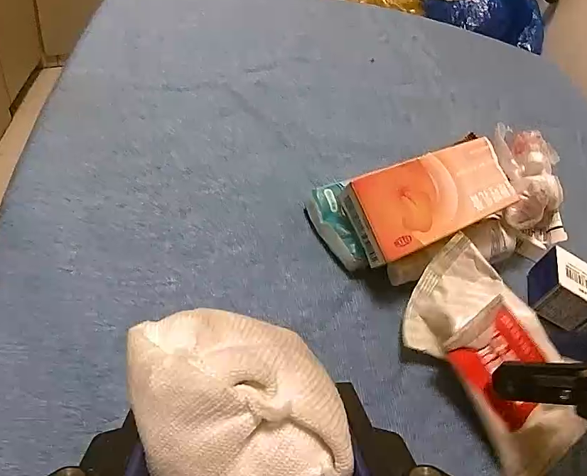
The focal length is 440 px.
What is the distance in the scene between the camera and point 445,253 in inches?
9.23

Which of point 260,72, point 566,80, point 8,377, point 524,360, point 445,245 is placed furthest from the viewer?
point 566,80

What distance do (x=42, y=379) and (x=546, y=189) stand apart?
1.065 ft

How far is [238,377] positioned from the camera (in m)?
0.09

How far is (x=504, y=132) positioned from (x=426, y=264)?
13.9 cm

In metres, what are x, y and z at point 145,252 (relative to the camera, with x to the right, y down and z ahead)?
(-0.080, 0.007, 0.227)

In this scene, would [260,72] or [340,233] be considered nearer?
[340,233]

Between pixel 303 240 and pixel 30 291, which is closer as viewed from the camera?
pixel 30 291

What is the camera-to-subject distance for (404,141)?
1.123 ft

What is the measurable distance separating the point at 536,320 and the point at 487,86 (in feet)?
1.17

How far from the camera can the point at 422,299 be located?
0.732ft

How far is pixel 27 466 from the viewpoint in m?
0.14

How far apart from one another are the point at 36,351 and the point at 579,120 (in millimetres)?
647

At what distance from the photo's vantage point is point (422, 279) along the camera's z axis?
229 mm

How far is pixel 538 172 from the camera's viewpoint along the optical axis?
27.4 cm

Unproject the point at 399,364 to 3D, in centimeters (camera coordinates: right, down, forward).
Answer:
(5.6, 6.4, 21.6)

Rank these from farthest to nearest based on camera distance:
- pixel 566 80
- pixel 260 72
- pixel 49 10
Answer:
pixel 49 10
pixel 566 80
pixel 260 72

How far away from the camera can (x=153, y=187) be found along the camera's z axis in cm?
25.8

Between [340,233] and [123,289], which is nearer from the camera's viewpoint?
[123,289]

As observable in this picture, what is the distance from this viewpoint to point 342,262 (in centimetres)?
25.0

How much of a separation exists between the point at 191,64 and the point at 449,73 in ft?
0.94

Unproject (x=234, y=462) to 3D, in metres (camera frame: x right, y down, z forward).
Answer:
(-0.011, 0.045, 0.079)

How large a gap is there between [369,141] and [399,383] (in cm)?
19.2
